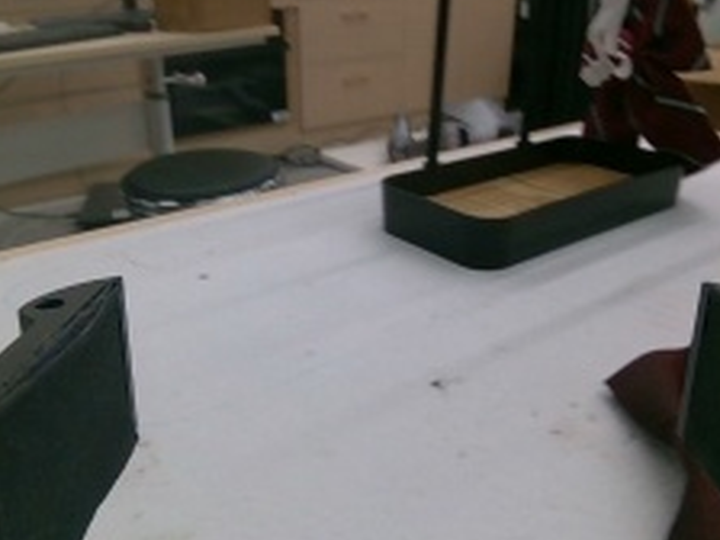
How far does point (200, 493) lie from the point of view of this shot (centimeters)? Tell me briefly.
I'd estimate 22.2 centimeters.

Which of point (339, 229) or point (49, 454) is the shorter distance from the camera? Tell me briefly.
That would be point (49, 454).

Give me the depth of point (8, 486). Use centimeters. Tell me briefly.
6.4 centimeters from the camera.

In terms of distance from the camera, does point (474, 528) exceed point (271, 319)? True or false?
False.

Tell me how far into the scene point (53, 11) sits, measured from the camera. Use centimeters. Tell me briefly.
The camera is 226.2 centimeters from point (53, 11).

